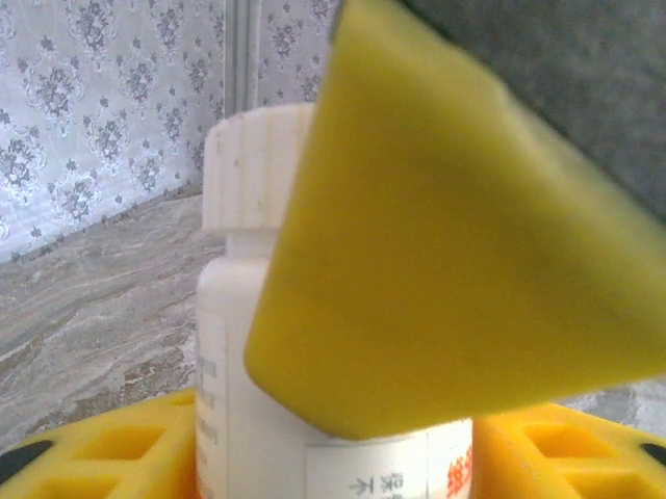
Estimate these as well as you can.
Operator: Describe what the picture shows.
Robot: A white bottle with a ridged cap and printed label sits between yellow gripper fingers, partly hidden by a yellow and dark grey object, with a marbled grey surface and floral wallpaper behind.
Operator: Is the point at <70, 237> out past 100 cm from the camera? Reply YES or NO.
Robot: NO
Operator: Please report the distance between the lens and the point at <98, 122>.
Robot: Roughly 49.5 cm from the viewpoint.
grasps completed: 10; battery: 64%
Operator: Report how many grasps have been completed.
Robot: 10 grasps
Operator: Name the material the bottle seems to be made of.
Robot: White plastic
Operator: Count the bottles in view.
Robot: There is one bottle.
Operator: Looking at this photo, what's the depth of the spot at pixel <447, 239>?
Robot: About 3.5 cm.
